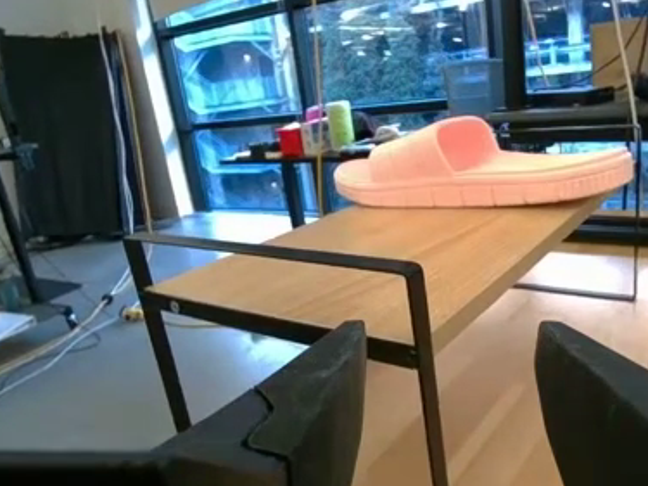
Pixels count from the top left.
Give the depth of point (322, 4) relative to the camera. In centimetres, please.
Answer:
361.6cm or so.
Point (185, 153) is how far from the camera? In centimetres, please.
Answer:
I'd say 459.5cm.
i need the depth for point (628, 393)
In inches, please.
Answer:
Roughly 2.7in.
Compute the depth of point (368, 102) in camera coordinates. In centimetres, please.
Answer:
The camera is 359.0cm from point (368, 102).
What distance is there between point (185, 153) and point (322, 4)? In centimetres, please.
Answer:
Approximately 165.9cm.
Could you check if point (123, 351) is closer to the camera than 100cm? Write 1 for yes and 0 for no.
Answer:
0
